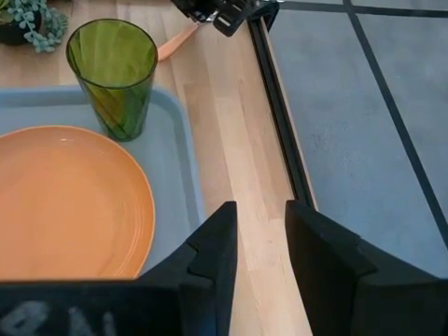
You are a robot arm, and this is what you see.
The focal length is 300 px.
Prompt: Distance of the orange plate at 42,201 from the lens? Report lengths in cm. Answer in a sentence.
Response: The range from the camera to the orange plate at 42,201 is 38.4 cm.

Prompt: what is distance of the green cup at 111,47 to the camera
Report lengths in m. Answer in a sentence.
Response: In this image, the depth of the green cup at 111,47 is roughly 0.347 m.

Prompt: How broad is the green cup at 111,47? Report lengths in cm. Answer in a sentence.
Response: For the green cup at 111,47, the width is 8.9 cm.

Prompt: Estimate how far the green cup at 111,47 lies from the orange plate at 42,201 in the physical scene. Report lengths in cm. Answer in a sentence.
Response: The estimated distance from the green cup at 111,47 to the orange plate at 42,201 is 21.2 cm.

